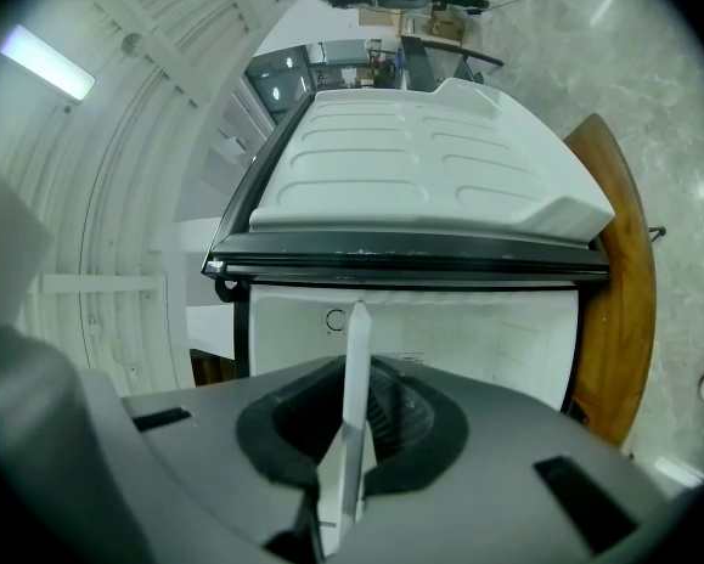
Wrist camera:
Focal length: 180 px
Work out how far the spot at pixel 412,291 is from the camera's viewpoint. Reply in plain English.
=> The spot at pixel 412,291 is at a depth of 179 millimeters.
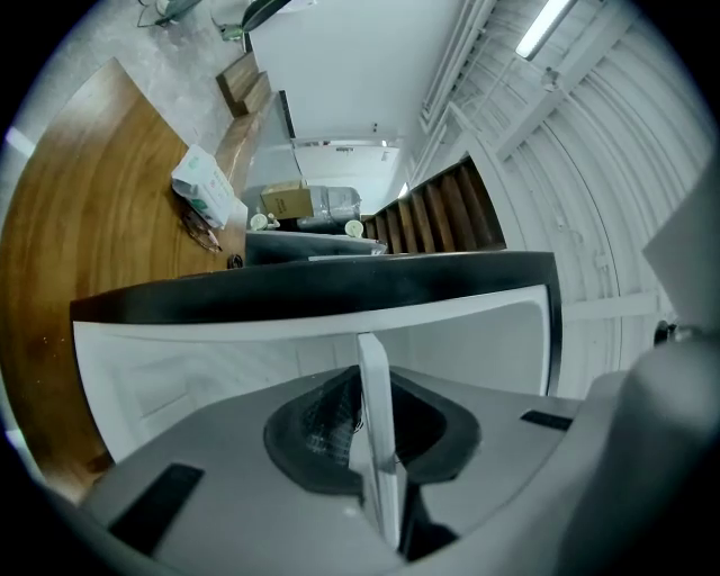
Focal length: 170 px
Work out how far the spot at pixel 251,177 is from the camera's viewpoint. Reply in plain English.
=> The spot at pixel 251,177 is at a depth of 1265 millimeters.
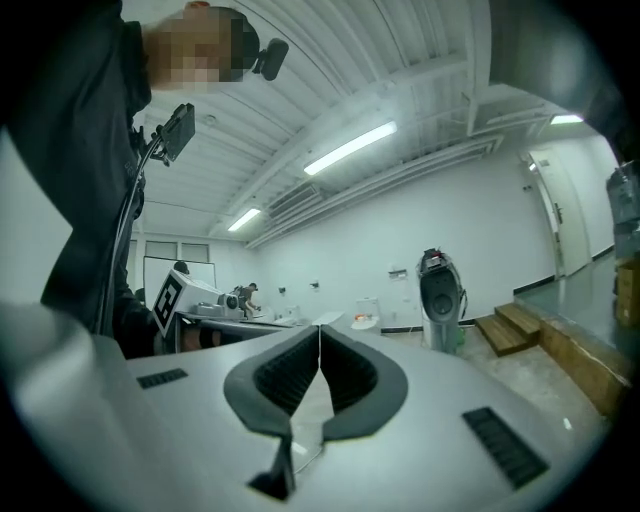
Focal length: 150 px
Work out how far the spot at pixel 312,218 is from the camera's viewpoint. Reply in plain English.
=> The spot at pixel 312,218 is at a depth of 3459 millimeters.
